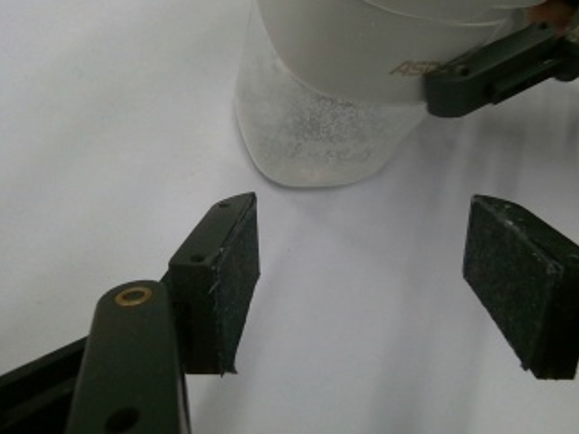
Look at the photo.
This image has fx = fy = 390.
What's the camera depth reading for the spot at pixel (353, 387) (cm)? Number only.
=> 16
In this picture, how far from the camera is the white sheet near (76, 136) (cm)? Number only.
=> 17
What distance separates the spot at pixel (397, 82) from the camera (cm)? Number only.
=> 15
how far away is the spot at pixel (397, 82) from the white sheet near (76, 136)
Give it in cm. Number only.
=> 14
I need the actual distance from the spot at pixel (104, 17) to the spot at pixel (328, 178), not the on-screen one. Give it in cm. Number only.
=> 14
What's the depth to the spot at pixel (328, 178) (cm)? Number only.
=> 19
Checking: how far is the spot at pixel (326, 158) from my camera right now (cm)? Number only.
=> 18
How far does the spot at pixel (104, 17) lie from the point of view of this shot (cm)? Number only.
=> 20
